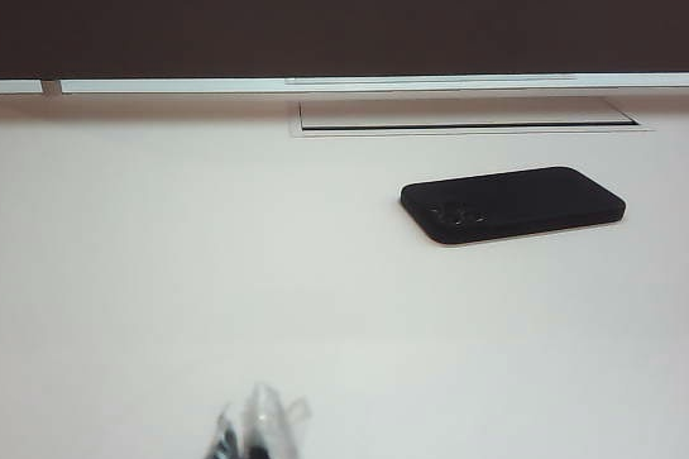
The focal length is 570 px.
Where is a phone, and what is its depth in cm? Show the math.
Pixel: (459, 210)
Endpoints: (413, 216), (611, 192)
Size in pixels = √((611 - 413)² + (216 - 192)²) = 199 px
Physical size ≈ 16.8 cm
Depth = focal length × physical size / size in pixels = 570 × 16.8 / 199 = 48.1 cm
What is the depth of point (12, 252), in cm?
42.0
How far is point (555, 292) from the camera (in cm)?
37.5
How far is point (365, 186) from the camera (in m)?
0.509
